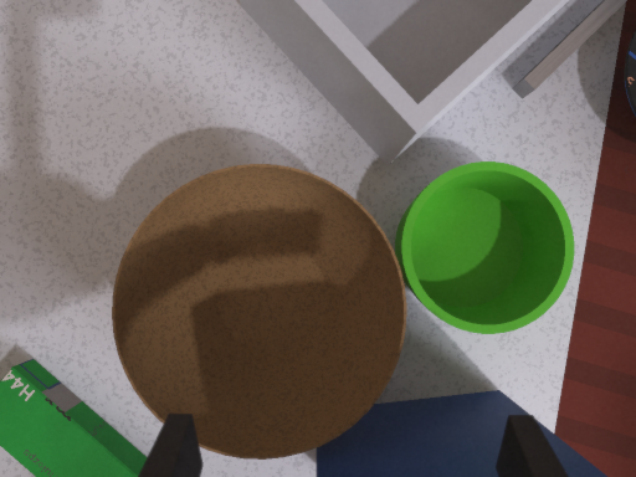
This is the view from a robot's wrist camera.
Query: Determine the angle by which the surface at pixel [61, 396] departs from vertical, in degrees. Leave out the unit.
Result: 0
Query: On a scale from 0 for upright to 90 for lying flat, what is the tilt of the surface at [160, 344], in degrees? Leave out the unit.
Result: 29
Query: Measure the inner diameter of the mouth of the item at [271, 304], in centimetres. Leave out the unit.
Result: 12.0
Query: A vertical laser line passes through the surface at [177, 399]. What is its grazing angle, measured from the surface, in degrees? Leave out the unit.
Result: 19
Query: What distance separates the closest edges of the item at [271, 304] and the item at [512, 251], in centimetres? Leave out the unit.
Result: 0.9
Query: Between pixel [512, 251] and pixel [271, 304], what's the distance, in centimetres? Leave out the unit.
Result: 13.2
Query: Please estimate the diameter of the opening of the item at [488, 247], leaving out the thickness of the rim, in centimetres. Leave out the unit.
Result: 7.1
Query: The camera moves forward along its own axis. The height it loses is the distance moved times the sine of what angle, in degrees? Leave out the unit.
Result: 89
